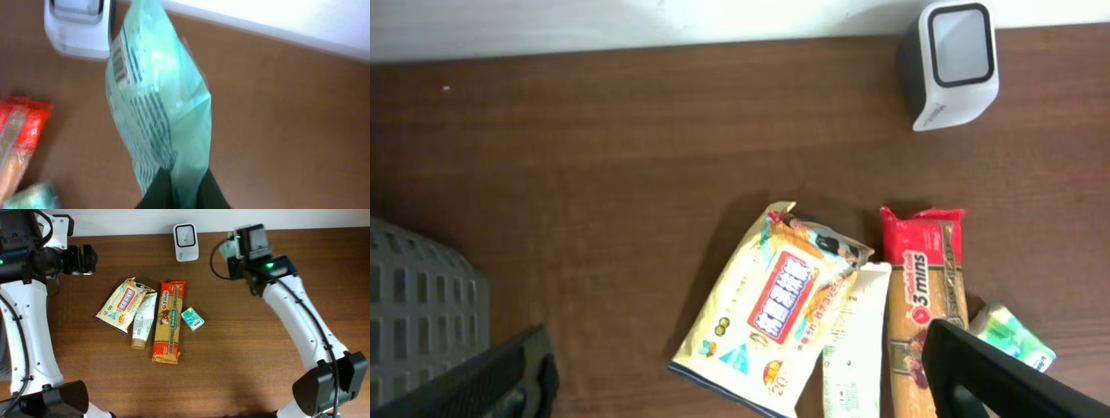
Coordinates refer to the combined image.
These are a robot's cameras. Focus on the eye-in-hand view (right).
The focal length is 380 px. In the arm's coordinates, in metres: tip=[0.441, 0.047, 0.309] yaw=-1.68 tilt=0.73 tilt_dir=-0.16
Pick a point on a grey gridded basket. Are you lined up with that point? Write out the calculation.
Grey gridded basket: at (417, 303)
Going straight down, the gripper lands at: (727, 321)
Offset right in the picture: about -0.237 m
Offset up in the picture: about 0.012 m
Picture right, in the arm's axes = (cos(yaw), sin(yaw)) = (cos(-1.68), sin(-1.68)) = (-0.109, -0.994)
Picture up, in the arm's axes = (-sin(yaw), cos(yaw)) = (0.994, -0.109)
Move = offset right * picture right + offset up * picture up = -0.237 * (-0.109, -0.994) + 0.012 * (0.994, -0.109) = (0.038, 0.234) m
Target = tip + move = (0.441, 0.047) + (0.038, 0.234) = (0.479, 0.281) m
Length of the move = sqrt(0.038^2 + 0.234^2) = 0.237 m
Lined up (within 0.02 m)? 0.237 >= 0.02, so no
